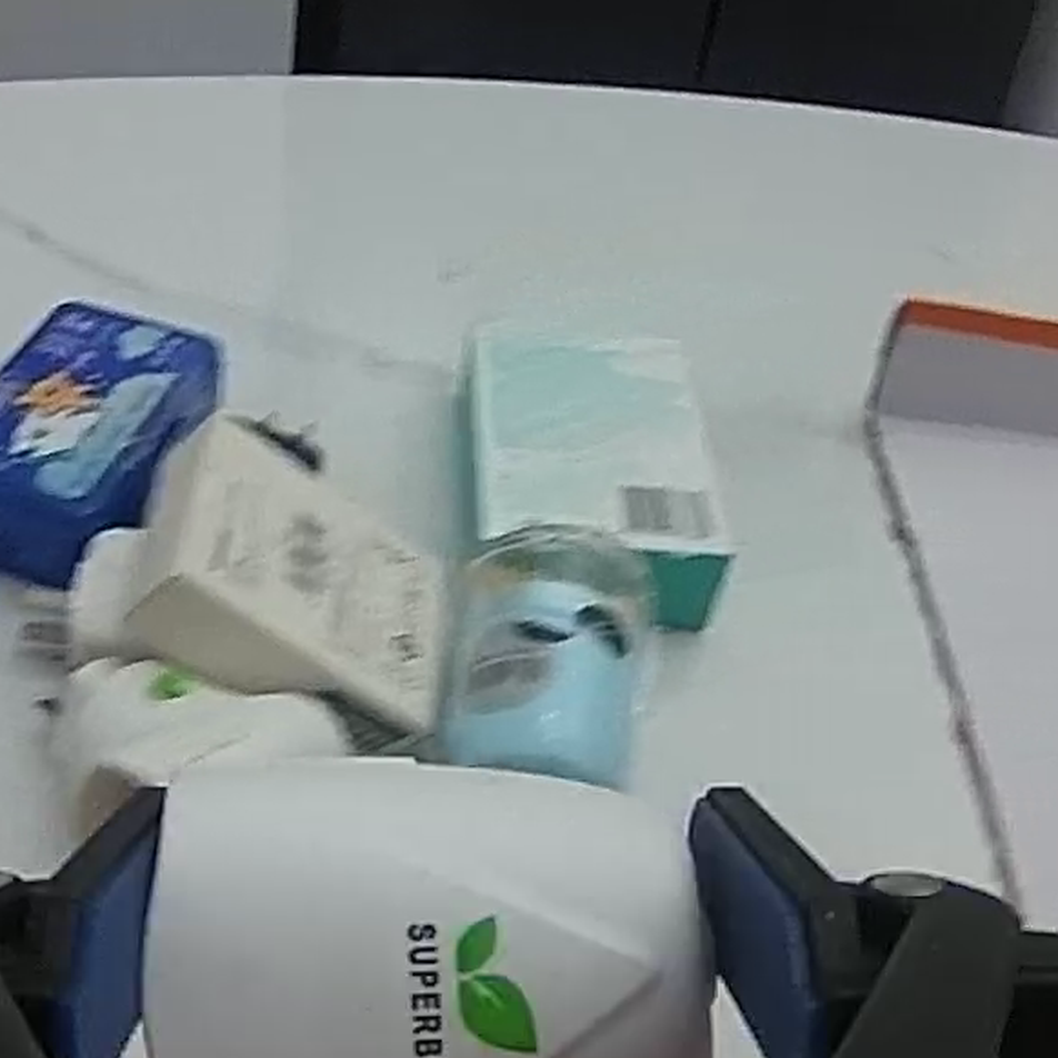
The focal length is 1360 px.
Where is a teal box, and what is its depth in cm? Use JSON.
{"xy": [586, 437], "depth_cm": 39.3}
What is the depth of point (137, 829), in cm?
12.9
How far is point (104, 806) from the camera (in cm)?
27.2
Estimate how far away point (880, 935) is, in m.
0.105
